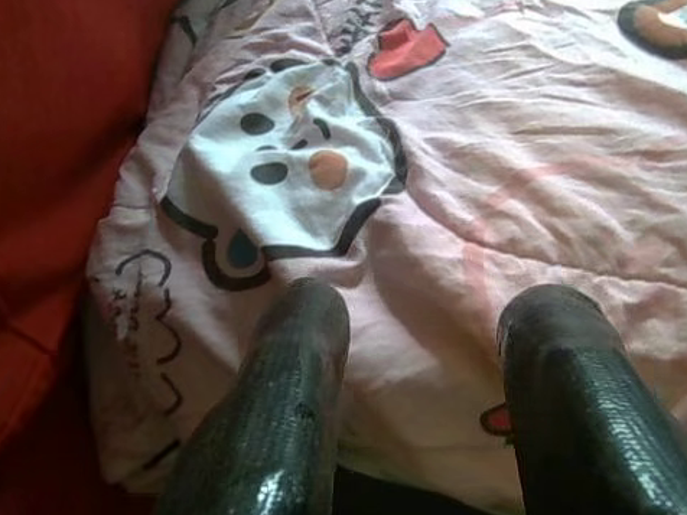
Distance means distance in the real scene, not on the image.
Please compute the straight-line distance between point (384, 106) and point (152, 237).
7.2 inches.
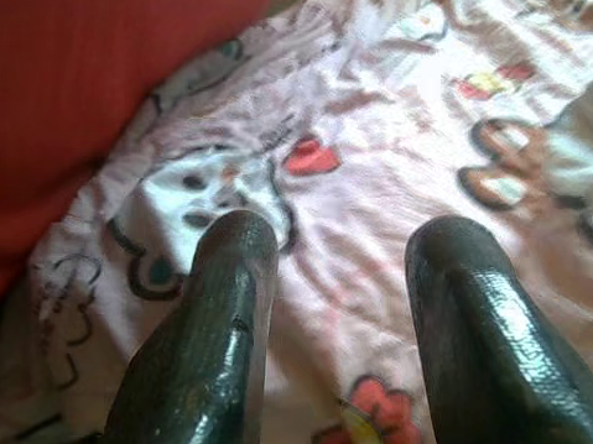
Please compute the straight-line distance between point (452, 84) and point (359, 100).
5.1 inches.
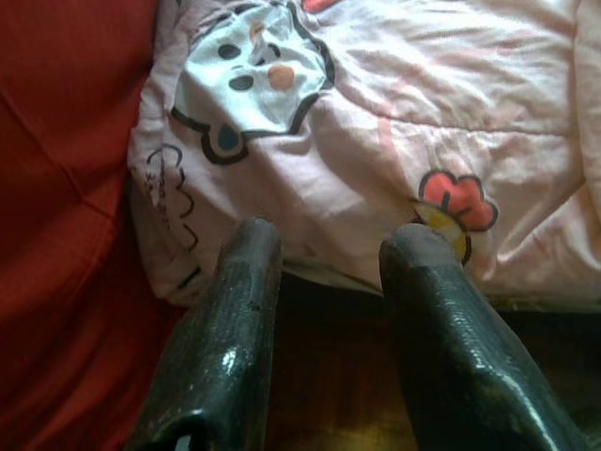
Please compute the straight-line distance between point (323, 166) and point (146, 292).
13.1 inches.
